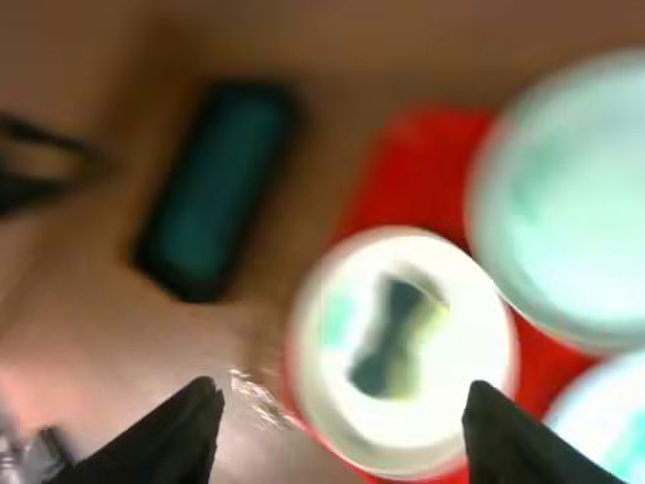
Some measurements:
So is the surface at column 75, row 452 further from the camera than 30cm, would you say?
yep
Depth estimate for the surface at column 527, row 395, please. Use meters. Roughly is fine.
0.29m.
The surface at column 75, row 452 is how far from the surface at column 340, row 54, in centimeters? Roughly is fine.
Around 61cm.
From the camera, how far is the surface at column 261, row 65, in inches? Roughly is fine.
24in from the camera.
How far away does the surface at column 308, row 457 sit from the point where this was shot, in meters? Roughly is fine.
Estimated at 0.38m.
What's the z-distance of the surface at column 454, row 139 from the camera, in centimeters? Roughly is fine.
I'd estimate 39cm.
